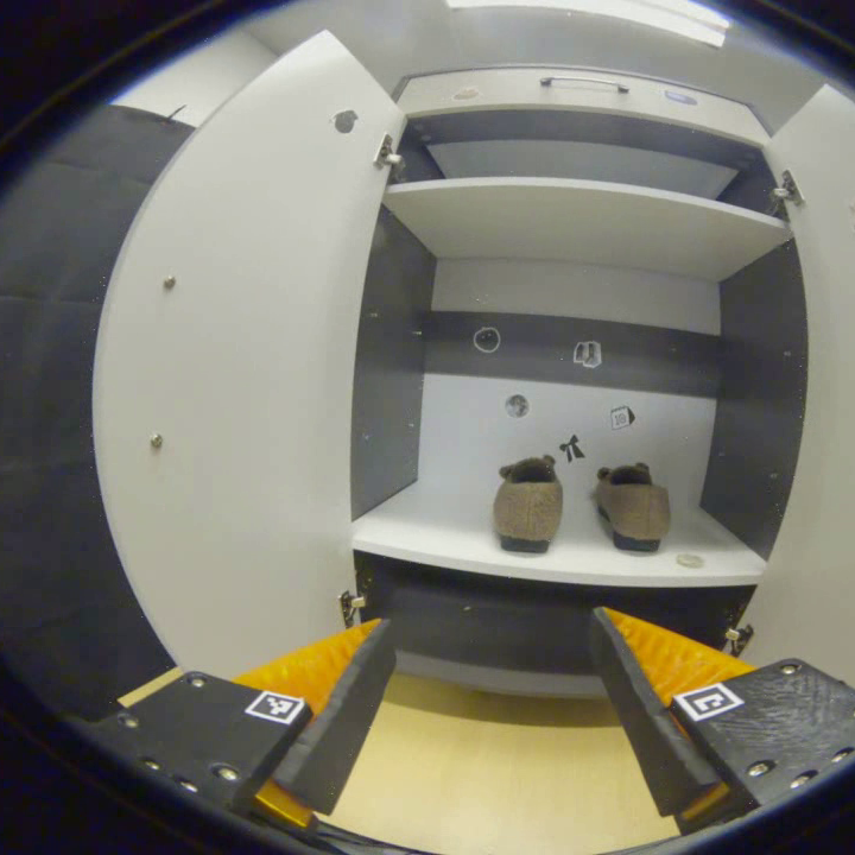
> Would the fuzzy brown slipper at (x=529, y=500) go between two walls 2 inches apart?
No
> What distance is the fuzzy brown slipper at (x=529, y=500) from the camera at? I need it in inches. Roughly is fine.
17
